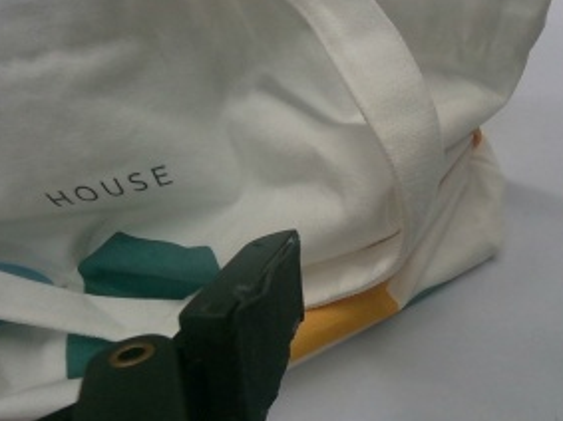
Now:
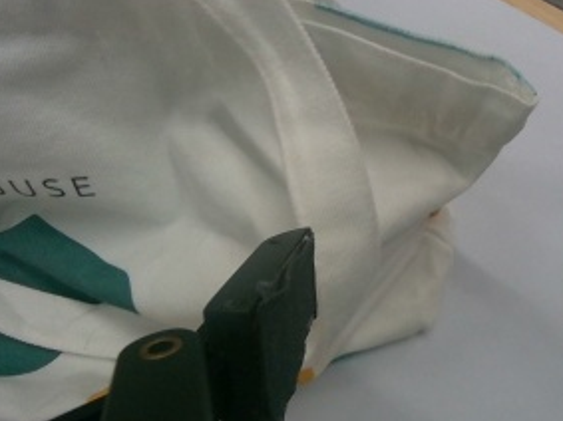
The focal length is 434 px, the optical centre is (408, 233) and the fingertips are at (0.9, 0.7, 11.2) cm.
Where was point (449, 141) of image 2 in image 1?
[477, 60]
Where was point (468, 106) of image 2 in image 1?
[489, 15]
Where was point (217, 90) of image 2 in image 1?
[261, 65]
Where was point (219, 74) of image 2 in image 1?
[261, 48]
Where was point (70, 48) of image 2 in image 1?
[135, 48]
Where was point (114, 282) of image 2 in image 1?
[199, 258]
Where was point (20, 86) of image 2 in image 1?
[101, 90]
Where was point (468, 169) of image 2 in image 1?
[502, 86]
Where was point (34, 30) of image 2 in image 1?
[106, 36]
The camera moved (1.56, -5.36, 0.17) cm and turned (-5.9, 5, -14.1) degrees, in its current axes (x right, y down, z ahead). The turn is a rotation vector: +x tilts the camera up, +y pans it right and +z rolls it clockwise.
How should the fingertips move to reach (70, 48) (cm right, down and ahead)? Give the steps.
Match in image 1: (135, 48)
Lens distortion: small
With the camera's turn undone = (135, 48) rotated by (5.9, -5, 14.1) degrees = (127, -95)
Parallax in y = -95 - 48 = -143 px
Pixels from centre = -95 - 233 = -328 px
Depth = (focal length × move down - pixels from centre × move ahead) / parallax = (434 × (-5.36) - (-328) × 0.17) / (-143) = (-2326.24 - (-55.76)) / (-143) = -2270.48 / (-143) = 15.9 cm
Right of the camera ≈ -12.5 cm
Down from the camera ≈ -6.9 cm
Offset = (right, down, depth) - fingertips = (-12.5, -6.9, 15.9) - (0.9, 0.7, 11.2) = (-13.4, -7.6, 4.7) cm
Between the fingers? no
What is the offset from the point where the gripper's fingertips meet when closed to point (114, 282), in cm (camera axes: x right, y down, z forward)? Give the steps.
Match in image 1: (199, 258)
Lens distortion: small
With the camera's turn undone = (199, 258) rotated by (5.9, -5, 14.1) degrees = (155, 155)
Parallax in y = 155 - 282 = -127 px
Pixels from centre = 155 - 233 = -78 px
Depth = (focal length × move down - pixels from centre × move ahead) / parallax = (434 × (-5.36) - (-78) × 0.17) / (-127) = (-2326.24 - (-13.26)) / (-127) = -2312.98 / (-127) = 18.2 cm
Right of the camera ≈ -12.5 cm
Down from the camera ≈ 2.1 cm
Offset = (right, down, depth) - fingertips = (-12.5, 2.1, 18.2) - (0.9, 0.7, 11.2) = (-13.4, 1.4, 7.0) cm
Between the fingers? no
